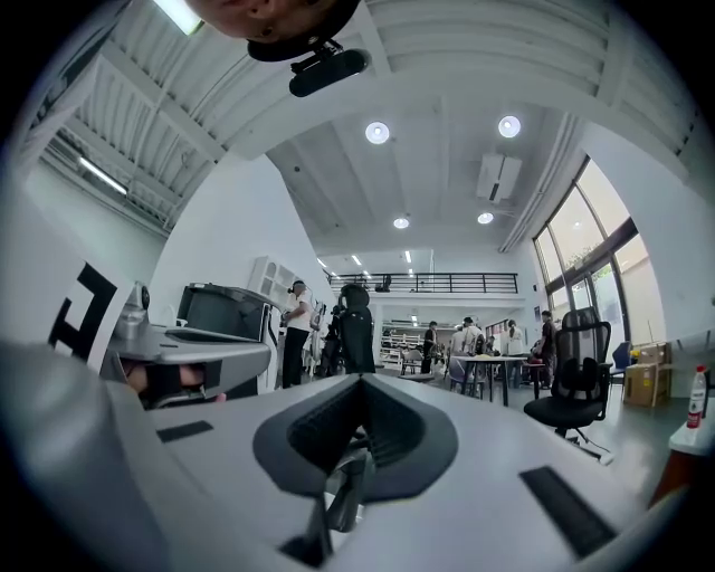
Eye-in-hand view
Input: Tell me the distance from the viewpoint to the spot at <280, 258>. (in cm)
Output: 287
Input: depth of the spot at <396, 171>
(in cm)
Output: 467
Input: I'm trying to tell which is farther from the camera, the spot at <287, 175> or the spot at <269, 167>.
Output: spot at <287, 175>
Input: How far does the spot at <345, 222> lie from the point of view of this shot? (in cm)
Output: 703
Input: Give the depth of the spot at <474, 167> relative to the camera. (in cm)
Output: 381
Input: Please tell me the depth of the spot at <440, 226> as seen from the camera. (in cm)
Output: 611
